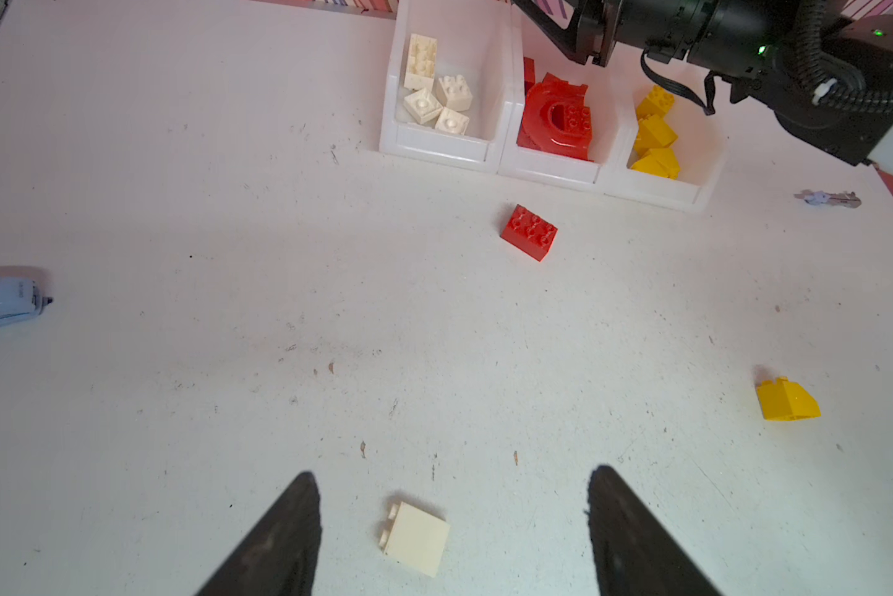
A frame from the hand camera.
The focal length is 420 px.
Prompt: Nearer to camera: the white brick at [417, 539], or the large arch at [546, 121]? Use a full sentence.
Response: When the white brick at [417, 539] and the large arch at [546, 121] are compared by distance to the camera, the closer is the white brick.

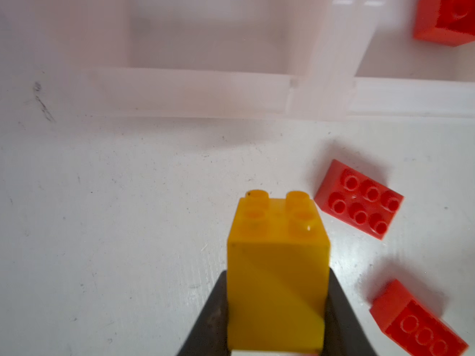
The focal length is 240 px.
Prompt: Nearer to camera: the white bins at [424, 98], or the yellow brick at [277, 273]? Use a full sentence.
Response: When the white bins at [424, 98] and the yellow brick at [277, 273] are compared by distance to the camera, the closer is the yellow brick.

